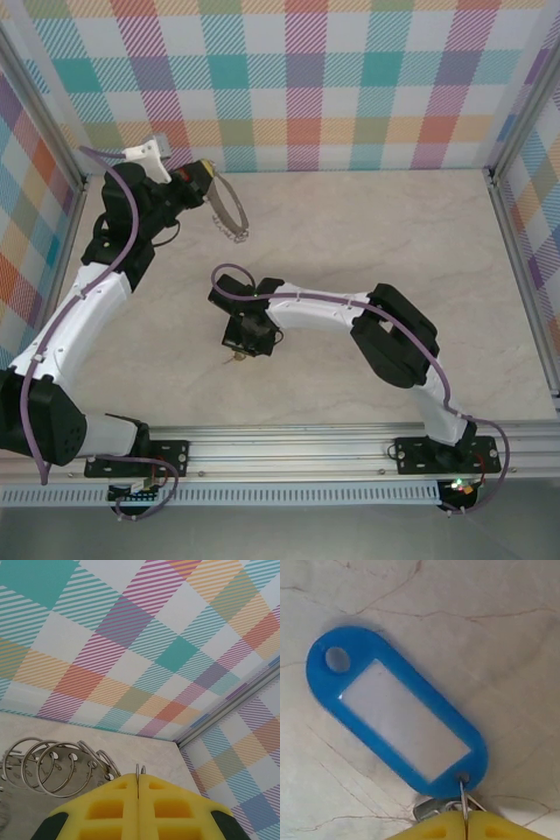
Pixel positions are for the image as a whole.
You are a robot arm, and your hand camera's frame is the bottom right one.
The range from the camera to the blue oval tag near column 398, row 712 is 0.09 meters.
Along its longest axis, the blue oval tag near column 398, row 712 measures 0.05 meters.
